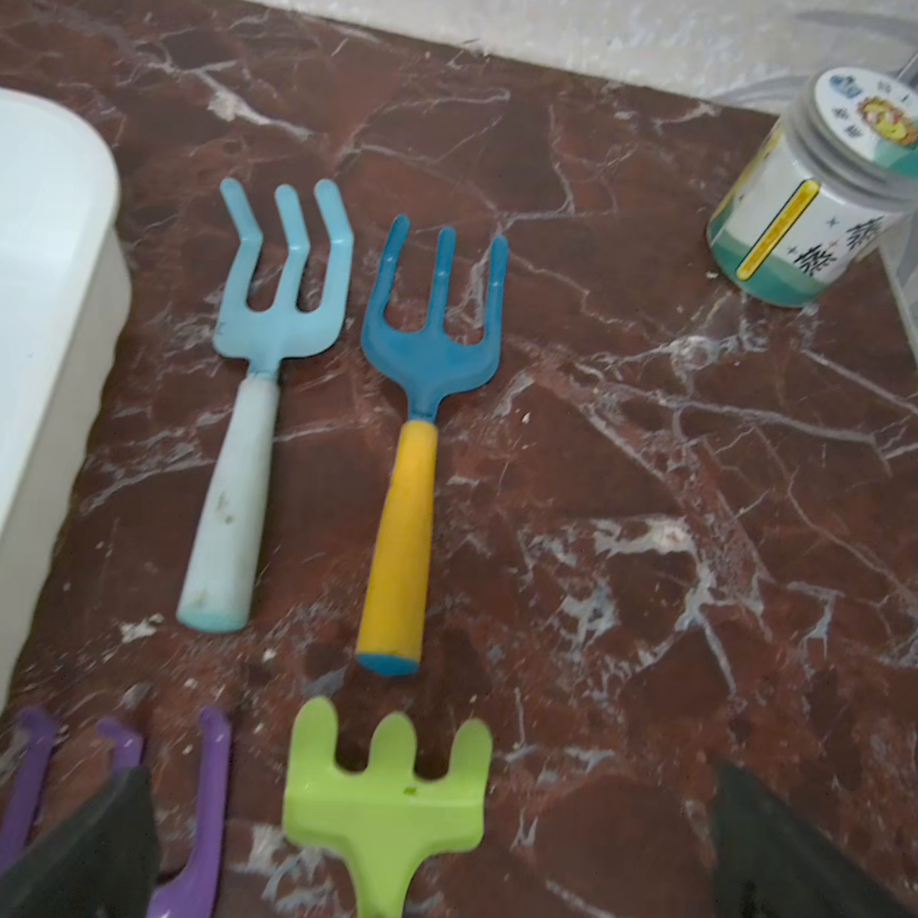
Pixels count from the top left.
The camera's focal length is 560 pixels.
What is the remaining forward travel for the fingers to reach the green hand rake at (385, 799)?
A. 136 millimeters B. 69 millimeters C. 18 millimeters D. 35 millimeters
B

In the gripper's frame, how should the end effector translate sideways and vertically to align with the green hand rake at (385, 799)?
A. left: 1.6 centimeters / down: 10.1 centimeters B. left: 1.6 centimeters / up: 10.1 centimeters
A

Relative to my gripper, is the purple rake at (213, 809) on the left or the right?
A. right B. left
B

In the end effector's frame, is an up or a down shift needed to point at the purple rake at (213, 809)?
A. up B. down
B

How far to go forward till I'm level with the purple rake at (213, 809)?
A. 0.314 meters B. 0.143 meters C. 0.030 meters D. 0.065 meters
D

